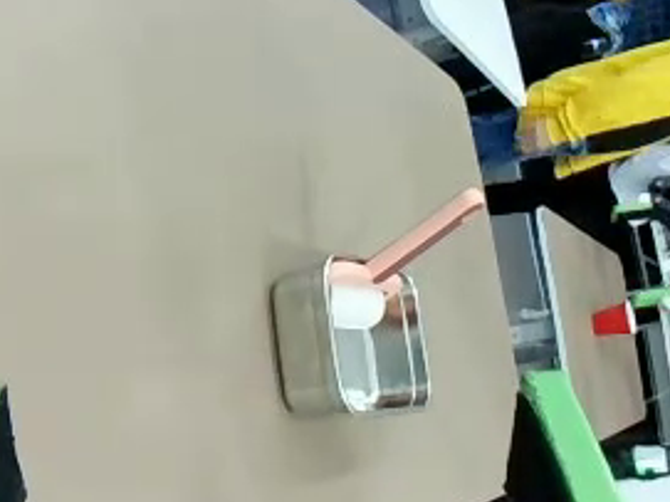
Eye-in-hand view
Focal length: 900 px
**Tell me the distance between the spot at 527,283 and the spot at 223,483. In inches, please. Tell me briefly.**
That's roughly 65.6in.

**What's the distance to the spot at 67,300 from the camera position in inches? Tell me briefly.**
It's roughly 19.3in from the lens.

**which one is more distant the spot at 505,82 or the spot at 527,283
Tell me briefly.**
The spot at 527,283 is the farther one.

